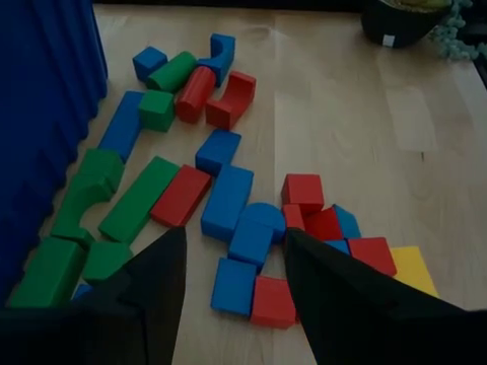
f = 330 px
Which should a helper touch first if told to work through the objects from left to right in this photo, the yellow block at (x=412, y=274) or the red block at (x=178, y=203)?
The red block.
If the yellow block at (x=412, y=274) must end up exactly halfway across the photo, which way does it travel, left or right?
Left.
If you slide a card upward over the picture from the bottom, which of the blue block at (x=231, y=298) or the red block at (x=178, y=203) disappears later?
The red block.
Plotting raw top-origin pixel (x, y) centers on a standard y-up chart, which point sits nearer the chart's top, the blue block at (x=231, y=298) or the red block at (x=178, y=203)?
The blue block.
